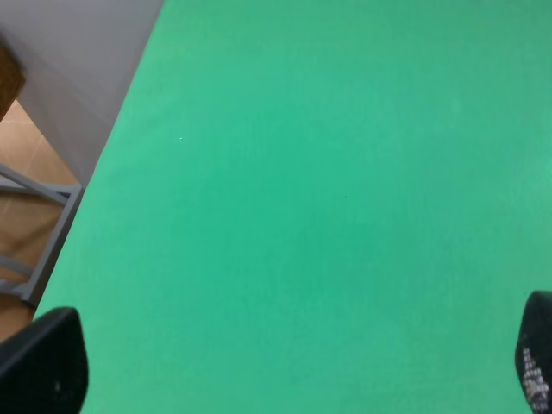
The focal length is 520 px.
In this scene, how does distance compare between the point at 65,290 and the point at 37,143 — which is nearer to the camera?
the point at 65,290

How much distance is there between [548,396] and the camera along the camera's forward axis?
0.102 metres

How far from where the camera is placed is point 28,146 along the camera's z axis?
1.621 m

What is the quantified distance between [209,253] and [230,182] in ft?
0.218

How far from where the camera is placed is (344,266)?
379 mm

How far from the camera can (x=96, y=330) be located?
14.66 inches

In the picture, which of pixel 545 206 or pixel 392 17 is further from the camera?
pixel 392 17

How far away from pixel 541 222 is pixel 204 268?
24.7 cm

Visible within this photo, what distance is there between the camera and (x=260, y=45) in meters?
0.521

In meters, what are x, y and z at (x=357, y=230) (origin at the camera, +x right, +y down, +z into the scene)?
(0.062, 0.020, 0.394)

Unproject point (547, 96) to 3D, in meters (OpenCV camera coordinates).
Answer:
(0.229, -0.091, 0.446)

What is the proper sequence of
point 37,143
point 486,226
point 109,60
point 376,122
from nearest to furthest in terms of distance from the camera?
point 486,226 → point 376,122 → point 109,60 → point 37,143

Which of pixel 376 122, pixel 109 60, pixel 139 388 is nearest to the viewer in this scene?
pixel 139 388

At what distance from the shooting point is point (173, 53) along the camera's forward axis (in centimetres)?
52.7

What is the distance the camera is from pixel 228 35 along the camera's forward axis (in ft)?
1.750

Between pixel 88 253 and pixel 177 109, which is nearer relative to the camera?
pixel 88 253

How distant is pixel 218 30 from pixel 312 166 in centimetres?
20.2

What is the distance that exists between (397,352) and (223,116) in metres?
0.252

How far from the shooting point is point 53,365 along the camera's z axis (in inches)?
3.87

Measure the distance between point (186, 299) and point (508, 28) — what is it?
15.15 inches

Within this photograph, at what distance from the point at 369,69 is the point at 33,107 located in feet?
2.200

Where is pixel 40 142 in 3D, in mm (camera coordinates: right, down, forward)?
(-721, -189, 1625)

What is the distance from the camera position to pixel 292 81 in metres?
0.488
